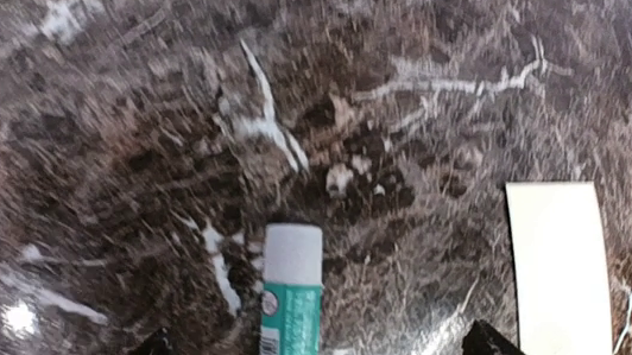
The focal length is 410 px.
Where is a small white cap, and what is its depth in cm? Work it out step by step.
Position in the image: (294, 245)
Edge pixels: (265, 254), (322, 254)
Apparent size = 322 - 265 = 57 px
Actual size ≈ 2.3 cm
Distance from the camera = focal length × actual size / apparent size = 410 × 2.3 / 57 = 16.5 cm
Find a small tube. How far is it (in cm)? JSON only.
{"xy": [291, 300], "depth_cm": 14.7}
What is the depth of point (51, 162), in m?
0.149
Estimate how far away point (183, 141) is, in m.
0.174
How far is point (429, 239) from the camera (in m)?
0.201
